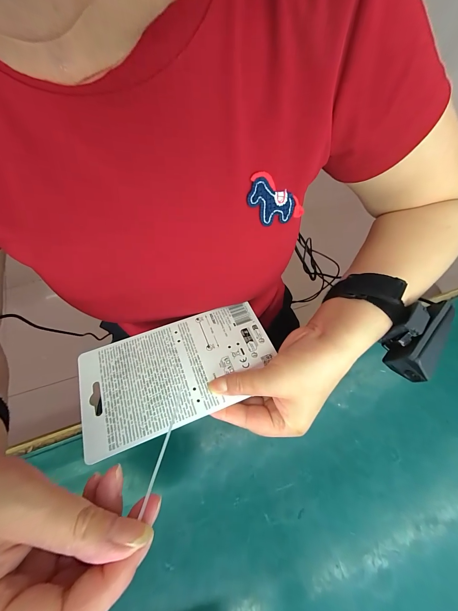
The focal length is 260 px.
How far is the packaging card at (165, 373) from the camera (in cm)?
24.2
